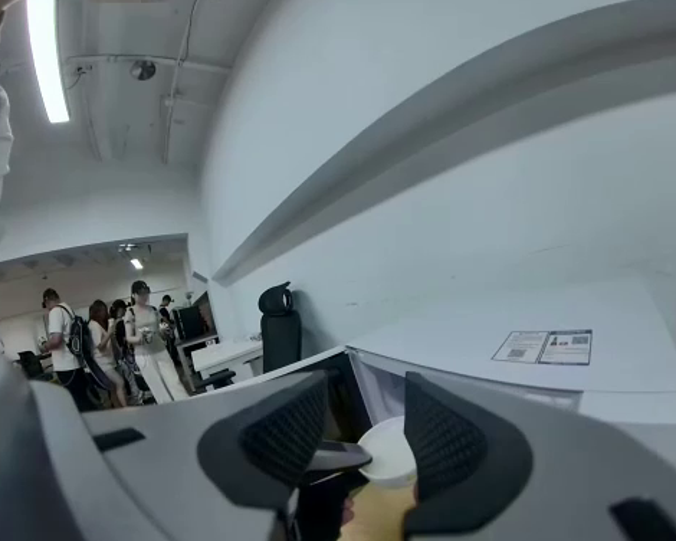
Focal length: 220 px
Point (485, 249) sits 507 millimetres from the camera.
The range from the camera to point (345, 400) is 376 millimetres.
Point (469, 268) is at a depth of 548 millimetres.
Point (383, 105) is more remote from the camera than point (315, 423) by 396 millimetres.
